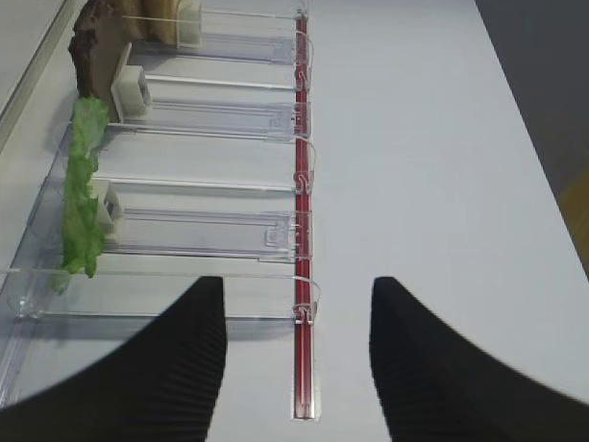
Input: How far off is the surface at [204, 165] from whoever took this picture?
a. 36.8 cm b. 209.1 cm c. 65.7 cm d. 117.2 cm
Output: a.
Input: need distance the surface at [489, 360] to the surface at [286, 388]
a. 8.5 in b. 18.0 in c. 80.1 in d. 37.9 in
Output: a.
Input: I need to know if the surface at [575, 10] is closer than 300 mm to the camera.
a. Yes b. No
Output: b.
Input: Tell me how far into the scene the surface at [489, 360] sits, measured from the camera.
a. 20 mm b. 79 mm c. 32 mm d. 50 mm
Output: b.
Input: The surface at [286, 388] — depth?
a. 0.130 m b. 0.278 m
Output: b.
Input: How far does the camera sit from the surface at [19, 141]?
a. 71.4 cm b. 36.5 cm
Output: b.
